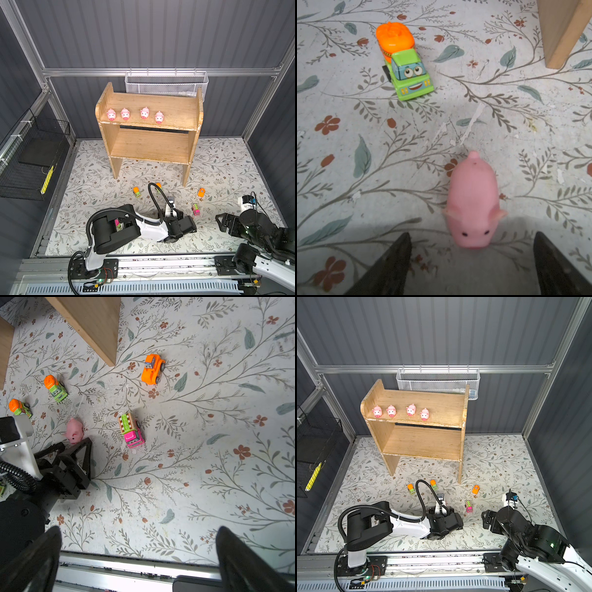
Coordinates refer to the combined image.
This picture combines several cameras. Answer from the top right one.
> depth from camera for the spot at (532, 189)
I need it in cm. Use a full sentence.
In camera coordinates, the spot at (532, 189) has a depth of 10.7 cm.
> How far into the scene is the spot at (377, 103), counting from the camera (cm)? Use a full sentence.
The distance from the camera to the spot at (377, 103) comes out to 15.1 cm.
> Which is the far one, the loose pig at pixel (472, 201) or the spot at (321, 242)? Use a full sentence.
Out of the loose pig at pixel (472, 201) and the spot at (321, 242), the one further from the camera is the spot at (321, 242).
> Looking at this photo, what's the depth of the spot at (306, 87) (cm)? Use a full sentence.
In this image, the depth of the spot at (306, 87) is roughly 16.5 cm.
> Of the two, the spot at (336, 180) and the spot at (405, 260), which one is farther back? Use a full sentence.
Of the spot at (336, 180) and the spot at (405, 260), the more distant from the viewpoint is the spot at (336, 180).
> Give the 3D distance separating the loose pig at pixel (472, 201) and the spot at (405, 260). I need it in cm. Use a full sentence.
A string stretched from the loose pig at pixel (472, 201) to the spot at (405, 260) would measure 4.5 cm.
